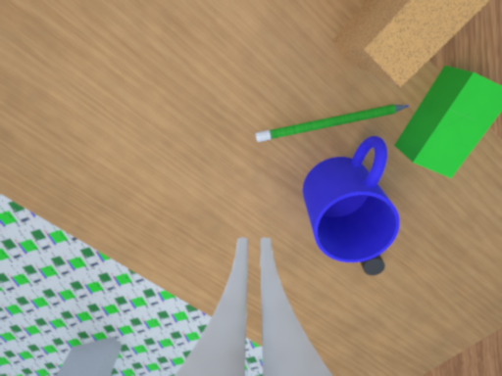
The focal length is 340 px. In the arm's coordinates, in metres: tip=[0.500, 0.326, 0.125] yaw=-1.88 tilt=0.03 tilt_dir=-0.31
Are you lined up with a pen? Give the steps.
Pen: at (329, 121)
Where the gripper would land: (254, 136)
Error right in the image ~ 0.071 m
Error up in the image ~ 0.016 m
Image right, in the arm's axes = (cos(yaw), sin(yaw)) = (cos(-1.88), sin(-1.88)) = (-0.304, -0.953)
Image up, in the arm's axes = (-sin(yaw), cos(yaw)) = (0.953, -0.304)
Move = error right * image right + error up * image up = 0.071 * (-0.304, -0.953) + 0.016 * (0.953, -0.304) = (-0.006, -0.073) m
Goal = tip + move = (0.500, 0.326) + (-0.006, -0.073) = (0.494, 0.253) m
Length of the move = sqrt((-0.006)**2 + (-0.073)**2) = 0.073 m
Lined up (within 0.02 m)? 0.073 >= 0.02, so no
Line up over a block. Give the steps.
Block: at (450, 120)
Where the gripper would land: (254, 136)
Error right in the image ~ 0.162 m
Error up in the image ~ 0.028 m
Image right, in the arm's axes = (cos(yaw), sin(yaw)) = (cos(-1.88), sin(-1.88)) = (-0.304, -0.953)
Image up, in the arm's axes = (-sin(yaw), cos(yaw)) = (0.953, -0.304)
Move = error right * image right + error up * image up = 0.162 * (-0.304, -0.953) + 0.028 * (0.953, -0.304) = (-0.023, -0.163) m
Goal = tip + move = (0.500, 0.326) + (-0.023, -0.163) = (0.477, 0.163) m
Length of the move = sqrt((-0.023)**2 + (-0.163)**2) = 0.165 m
Lined up before the move (within 0.02 m)? 0.165 >= 0.02, so no
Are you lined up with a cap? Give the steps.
Cap: at (374, 265)
Where the gripper would land: (254, 136)
Error right in the image ~ 0.134 m
Error up in the image ~ -0.145 m
Image right, in the arm's axes = (cos(yaw), sin(yaw)) = (cos(-1.88), sin(-1.88)) = (-0.304, -0.953)
Image up, in the arm's axes = (-sin(yaw), cos(yaw)) = (0.953, -0.304)
Move = error right * image right + error up * image up = 0.134 * (-0.304, -0.953) + (-0.145) * (0.953, -0.304) = (-0.179, -0.084) m
Goal = tip + move = (0.500, 0.326) + (-0.179, -0.084) = (0.321, 0.242) m
Length of the move = sqrt((-0.179)**2 + (-0.084)**2) = 0.198 m
Lined up (within 0.02 m)? 0.198 >= 0.02, so no
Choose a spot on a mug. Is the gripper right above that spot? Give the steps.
Mug: at (351, 216)
Where the gripper would land: (254, 136)
Error right in the image ~ 0.104 m
Error up in the image ~ -0.086 m
Image right, in the arm's axes = (cos(yaw), sin(yaw)) = (cos(-1.88), sin(-1.88)) = (-0.304, -0.953)
Image up, in the arm's axes = (-sin(yaw), cos(yaw)) = (0.953, -0.304)
Move = error right * image right + error up * image up = 0.104 * (-0.304, -0.953) + (-0.086) * (0.953, -0.304) = (-0.114, -0.073) m
Goal = tip + move = (0.500, 0.326) + (-0.114, -0.073) = (0.386, 0.253) m
Length of the move = sqrt((-0.114)**2 + (-0.073)**2) = 0.135 m
Lined up (within 0.02 m)? 0.135 >= 0.02, so no
